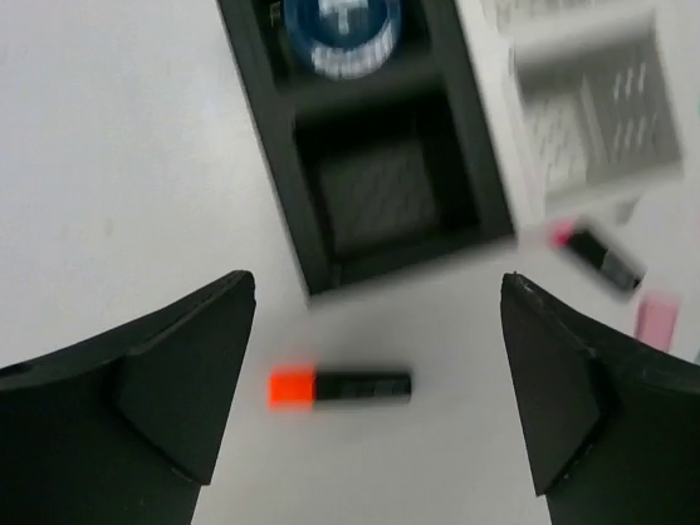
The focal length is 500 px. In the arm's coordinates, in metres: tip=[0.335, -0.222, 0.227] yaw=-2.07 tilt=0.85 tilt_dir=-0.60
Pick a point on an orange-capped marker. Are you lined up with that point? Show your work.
Orange-capped marker: at (339, 387)
Going straight down, the gripper lands at: (362, 256)
Offset right in the picture ≈ -0.012 m
Offset up in the picture ≈ -0.106 m
Picture right, in the arm's axes = (cos(yaw), sin(yaw)) = (cos(-2.07), sin(-2.07)) = (-0.479, -0.878)
Picture up, in the arm's axes = (-sin(yaw), cos(yaw)) = (0.878, -0.479)
Move = offset right × picture right + offset up × picture up = -0.012 × (-0.479, -0.878) + (-0.106) × (0.878, -0.479) = (-0.087, 0.061) m
Goal = tip + move = (0.335, -0.222) + (-0.087, 0.061) = (0.248, -0.161) m
Length of the move = √((-0.087)² + 0.061²) = 0.106 m
Lined up (within 0.02 m)? 0.106 ≥ 0.02, so no
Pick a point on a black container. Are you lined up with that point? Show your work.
Black container: at (377, 161)
Going straight down, the gripper lands at: (362, 256)
Offset right in the picture ≈ 0.016 m
Offset up in the picture ≈ 0.057 m
Picture right, in the arm's axes = (cos(yaw), sin(yaw)) = (cos(-2.07), sin(-2.07)) = (-0.479, -0.878)
Picture up, in the arm's axes = (-sin(yaw), cos(yaw)) = (0.878, -0.479)
Move = offset right × picture right + offset up × picture up = 0.016 × (-0.479, -0.878) + 0.057 × (0.878, -0.479) = (0.042, -0.041) m
Goal = tip + move = (0.335, -0.222) + (0.042, -0.041) = (0.377, -0.263) m
Length of the move = √(0.042² + (-0.041)²) = 0.059 m
Lined up (within 0.02 m)? 0.059 ≥ 0.02, so no
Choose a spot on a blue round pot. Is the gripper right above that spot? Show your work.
Blue round pot: at (341, 8)
Going straight down, the gripper lands at: (362, 256)
Offset right in the picture ≈ -0.010 m
Offset up in the picture ≈ 0.127 m
Picture right, in the arm's axes = (cos(yaw), sin(yaw)) = (cos(-2.07), sin(-2.07)) = (-0.479, -0.878)
Picture up, in the arm's axes = (-sin(yaw), cos(yaw)) = (0.878, -0.479)
Move = offset right × picture right + offset up × picture up = -0.010 × (-0.479, -0.878) + 0.127 × (0.878, -0.479) = (0.116, -0.052) m
Goal = tip + move = (0.335, -0.222) + (0.116, -0.052) = (0.451, -0.274) m
Length of the move = √(0.116² + (-0.052)²) = 0.127 m
Lined up (within 0.02 m)? 0.127 ≥ 0.02, so no
